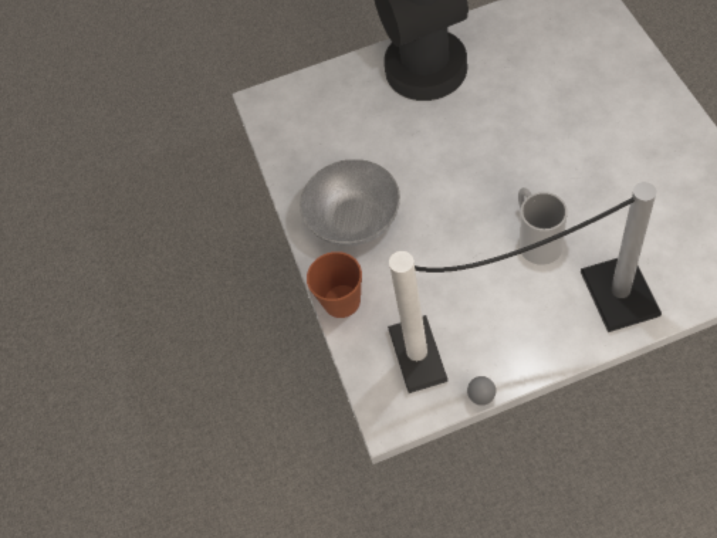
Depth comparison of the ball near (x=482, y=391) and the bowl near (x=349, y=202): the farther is the bowl.
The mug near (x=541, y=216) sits 1.37 metres from the camera.
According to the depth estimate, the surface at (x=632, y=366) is 2.07 metres from the camera.
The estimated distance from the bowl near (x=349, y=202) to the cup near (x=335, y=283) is 0.15 metres.
